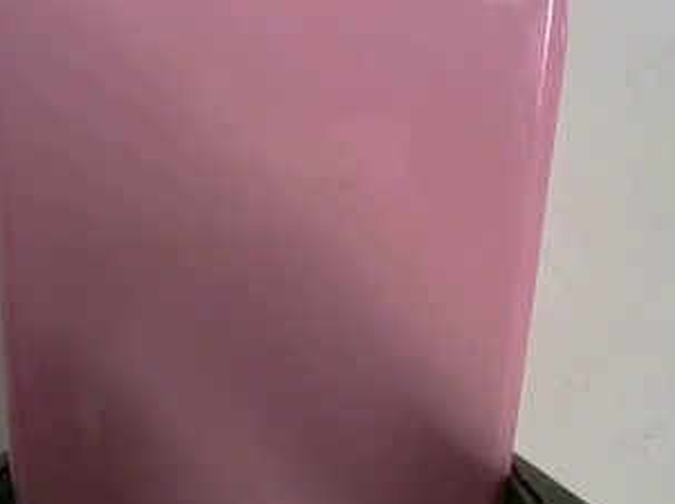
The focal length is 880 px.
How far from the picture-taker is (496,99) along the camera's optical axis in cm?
11.4

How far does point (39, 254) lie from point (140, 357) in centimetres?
1.9

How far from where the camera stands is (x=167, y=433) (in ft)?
0.390

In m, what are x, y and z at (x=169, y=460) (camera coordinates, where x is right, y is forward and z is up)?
(-0.024, 0.120, -0.029)

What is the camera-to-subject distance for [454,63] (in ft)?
0.370

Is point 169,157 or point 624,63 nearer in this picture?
point 169,157

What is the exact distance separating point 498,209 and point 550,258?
13.7 cm

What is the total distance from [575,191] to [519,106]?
13.8 centimetres

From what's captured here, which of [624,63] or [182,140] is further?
[624,63]

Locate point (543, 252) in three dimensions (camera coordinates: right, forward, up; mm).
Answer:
(57, 247, -1)

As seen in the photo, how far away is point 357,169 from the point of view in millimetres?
114

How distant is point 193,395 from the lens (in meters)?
0.118

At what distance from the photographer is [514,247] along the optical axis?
11.9cm

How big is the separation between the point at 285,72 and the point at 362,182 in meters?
0.017

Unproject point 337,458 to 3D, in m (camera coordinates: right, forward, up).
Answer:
(0.000, 0.121, -0.029)

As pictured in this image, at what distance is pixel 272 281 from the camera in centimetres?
11.6

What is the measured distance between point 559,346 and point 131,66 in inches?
7.03

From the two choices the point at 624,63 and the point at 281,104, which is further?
the point at 624,63

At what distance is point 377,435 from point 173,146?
48mm

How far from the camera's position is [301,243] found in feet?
0.379

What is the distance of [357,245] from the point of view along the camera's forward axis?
0.116 m
